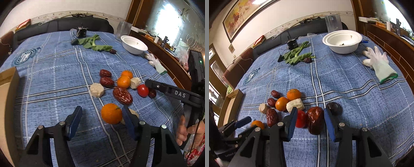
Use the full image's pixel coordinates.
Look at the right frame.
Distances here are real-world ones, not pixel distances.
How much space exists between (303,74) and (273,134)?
0.556 ft

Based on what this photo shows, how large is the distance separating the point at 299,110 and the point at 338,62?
0.169 metres

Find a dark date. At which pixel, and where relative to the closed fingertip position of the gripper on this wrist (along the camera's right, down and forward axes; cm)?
(334, 107), offset (3.9, -0.4, -0.4)

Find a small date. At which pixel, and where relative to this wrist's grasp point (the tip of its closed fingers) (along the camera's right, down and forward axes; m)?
(307, 60), offset (-0.009, -0.130, 0.120)

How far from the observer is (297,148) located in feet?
0.350

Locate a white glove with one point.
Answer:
(378, 63)

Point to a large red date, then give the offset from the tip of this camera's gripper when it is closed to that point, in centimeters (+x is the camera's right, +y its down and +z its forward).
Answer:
(315, 120), offset (0.7, 1.1, -1.8)

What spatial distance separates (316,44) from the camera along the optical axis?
36.0 cm

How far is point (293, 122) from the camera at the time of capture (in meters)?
0.086

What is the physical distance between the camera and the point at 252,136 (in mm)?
49

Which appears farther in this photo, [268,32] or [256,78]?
[268,32]

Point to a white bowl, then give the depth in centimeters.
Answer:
[342, 41], 26.4 centimeters

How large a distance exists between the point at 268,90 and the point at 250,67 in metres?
0.493

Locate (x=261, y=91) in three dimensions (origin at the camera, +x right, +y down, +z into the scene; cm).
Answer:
(-17.0, 1.0, 23.6)

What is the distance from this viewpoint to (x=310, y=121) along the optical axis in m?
0.113

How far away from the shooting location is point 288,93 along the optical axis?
165 mm

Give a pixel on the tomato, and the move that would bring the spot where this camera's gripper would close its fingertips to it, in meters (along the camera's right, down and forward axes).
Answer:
(300, 120), offset (-0.017, 0.016, -0.009)

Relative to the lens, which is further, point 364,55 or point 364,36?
point 364,36

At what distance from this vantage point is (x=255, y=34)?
1100 millimetres

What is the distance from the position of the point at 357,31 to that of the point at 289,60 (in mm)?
1215

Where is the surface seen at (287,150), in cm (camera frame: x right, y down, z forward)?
(-4.1, 11.2, 10.5)

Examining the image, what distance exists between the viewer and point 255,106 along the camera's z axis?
7.97 inches

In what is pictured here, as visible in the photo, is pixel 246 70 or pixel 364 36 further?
pixel 246 70
